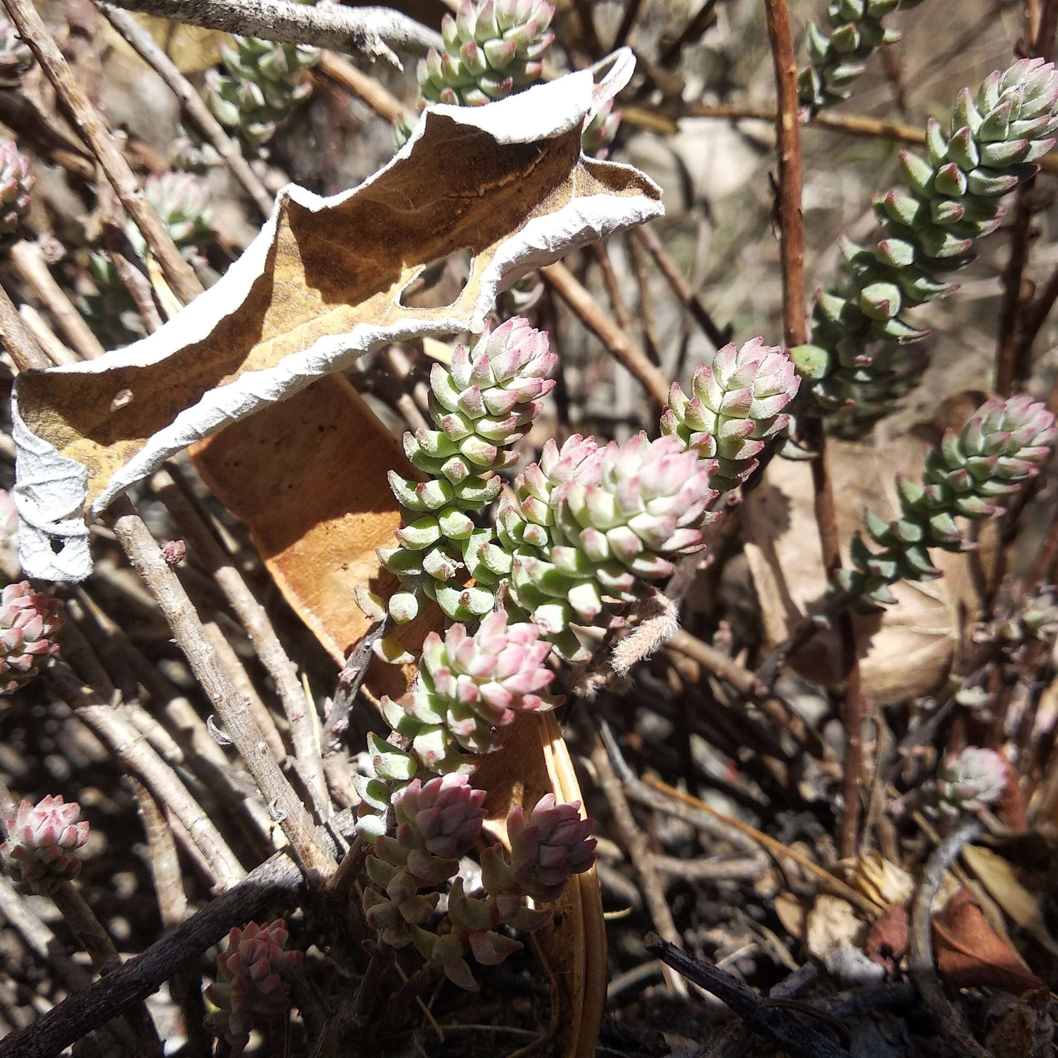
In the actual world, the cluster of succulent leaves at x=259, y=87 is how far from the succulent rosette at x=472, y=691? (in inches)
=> 5 in
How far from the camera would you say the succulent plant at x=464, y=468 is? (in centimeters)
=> 16 cm
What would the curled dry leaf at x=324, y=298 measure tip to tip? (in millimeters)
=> 93 mm
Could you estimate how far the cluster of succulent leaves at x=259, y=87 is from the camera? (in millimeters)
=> 212 mm
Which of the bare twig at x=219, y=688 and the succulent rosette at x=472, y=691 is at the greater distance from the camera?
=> the bare twig
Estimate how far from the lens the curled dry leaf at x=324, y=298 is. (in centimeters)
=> 17 cm
